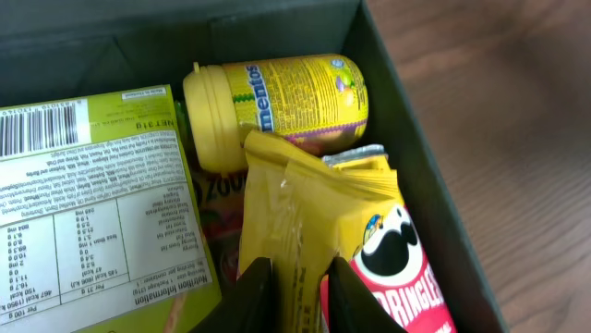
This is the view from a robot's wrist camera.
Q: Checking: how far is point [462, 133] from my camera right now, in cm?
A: Approximately 23.6 cm.
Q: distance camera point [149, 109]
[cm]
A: About 13.5 cm from the camera.
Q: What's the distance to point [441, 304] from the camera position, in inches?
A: Point [441, 304] sits about 5.0 in away.
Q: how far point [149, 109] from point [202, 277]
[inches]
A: Best guess: 3.1 in.
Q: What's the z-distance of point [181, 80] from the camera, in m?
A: Around 0.154 m.
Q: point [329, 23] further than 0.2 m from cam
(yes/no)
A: No
